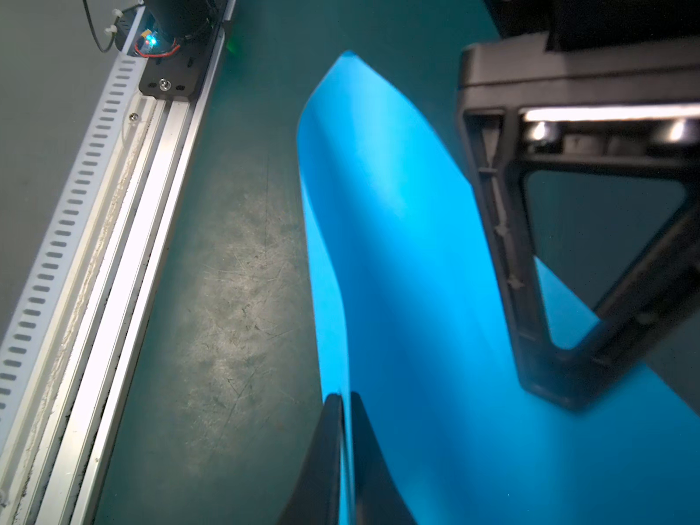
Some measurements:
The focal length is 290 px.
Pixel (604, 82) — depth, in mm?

Roughly 63mm.

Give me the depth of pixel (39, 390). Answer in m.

Roughly 0.272m.

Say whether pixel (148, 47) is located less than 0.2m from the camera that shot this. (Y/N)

N.

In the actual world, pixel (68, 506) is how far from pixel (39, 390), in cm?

Roughly 10.0cm.

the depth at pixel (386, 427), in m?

Roughly 0.123m.

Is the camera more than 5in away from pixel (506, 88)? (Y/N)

N.

